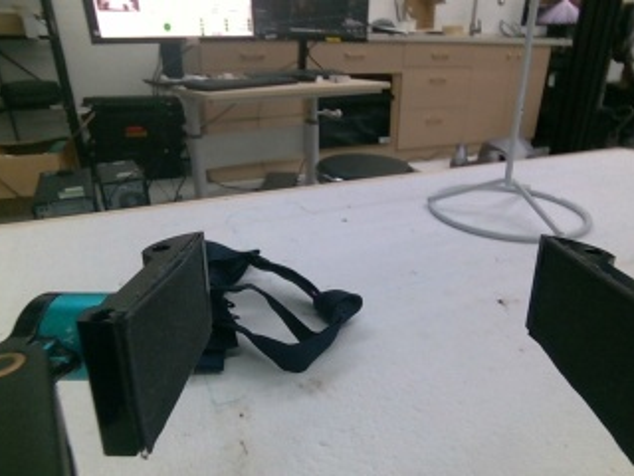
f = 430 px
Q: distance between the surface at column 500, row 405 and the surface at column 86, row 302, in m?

0.163 m

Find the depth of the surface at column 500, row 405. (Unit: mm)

176 mm

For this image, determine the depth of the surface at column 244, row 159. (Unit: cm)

195.6 cm

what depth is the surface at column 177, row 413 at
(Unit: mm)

172 mm

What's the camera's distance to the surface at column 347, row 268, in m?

0.285 m

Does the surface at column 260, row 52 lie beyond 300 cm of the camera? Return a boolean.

false

